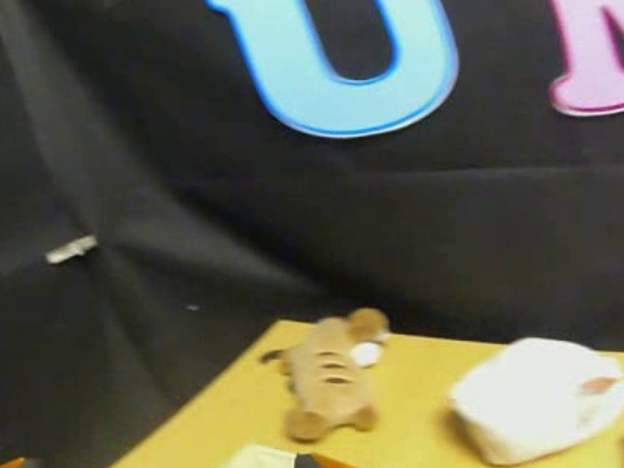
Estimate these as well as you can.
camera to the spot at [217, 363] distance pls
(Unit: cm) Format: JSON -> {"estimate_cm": 105.1}
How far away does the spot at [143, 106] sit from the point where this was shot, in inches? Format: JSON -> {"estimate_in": 34.1}
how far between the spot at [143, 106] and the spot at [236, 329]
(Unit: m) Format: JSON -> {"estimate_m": 0.531}
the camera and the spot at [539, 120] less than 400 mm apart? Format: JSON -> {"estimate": false}
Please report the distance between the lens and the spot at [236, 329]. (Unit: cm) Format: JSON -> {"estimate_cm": 101.6}
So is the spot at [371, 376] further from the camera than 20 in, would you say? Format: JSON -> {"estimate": true}
